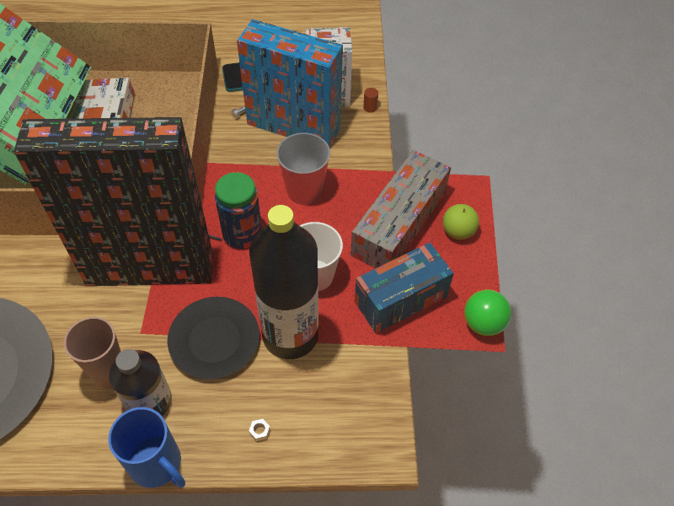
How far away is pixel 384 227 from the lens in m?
1.152

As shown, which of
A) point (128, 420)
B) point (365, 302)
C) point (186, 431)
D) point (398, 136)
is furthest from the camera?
point (398, 136)

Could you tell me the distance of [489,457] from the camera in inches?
66.24

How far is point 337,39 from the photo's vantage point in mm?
1297

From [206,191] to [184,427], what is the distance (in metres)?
0.432

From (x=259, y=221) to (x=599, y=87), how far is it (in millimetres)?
1616

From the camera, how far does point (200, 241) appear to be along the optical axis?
42.12 inches

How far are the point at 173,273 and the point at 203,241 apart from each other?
0.290 feet

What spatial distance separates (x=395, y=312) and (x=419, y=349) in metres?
0.756

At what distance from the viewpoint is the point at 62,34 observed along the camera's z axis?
53.45 inches

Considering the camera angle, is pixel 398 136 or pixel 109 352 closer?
pixel 109 352

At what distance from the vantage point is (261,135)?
1.350m

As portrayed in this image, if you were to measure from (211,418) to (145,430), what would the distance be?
9.5cm

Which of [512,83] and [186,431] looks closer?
[186,431]

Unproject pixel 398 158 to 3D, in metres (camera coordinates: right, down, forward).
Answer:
(0.184, -0.284, 2.179)

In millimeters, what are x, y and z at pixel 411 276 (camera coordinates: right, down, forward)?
(113, 35, 1098)

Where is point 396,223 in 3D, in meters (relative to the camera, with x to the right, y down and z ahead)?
(0.095, -0.047, 1.156)

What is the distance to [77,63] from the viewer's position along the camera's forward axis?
52.38 inches

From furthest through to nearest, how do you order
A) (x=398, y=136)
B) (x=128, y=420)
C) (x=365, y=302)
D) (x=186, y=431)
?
(x=398, y=136)
(x=365, y=302)
(x=186, y=431)
(x=128, y=420)

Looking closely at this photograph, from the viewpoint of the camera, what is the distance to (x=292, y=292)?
93.4cm

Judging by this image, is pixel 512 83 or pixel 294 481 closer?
pixel 294 481

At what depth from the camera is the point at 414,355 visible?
1.823 meters

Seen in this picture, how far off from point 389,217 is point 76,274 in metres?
0.519
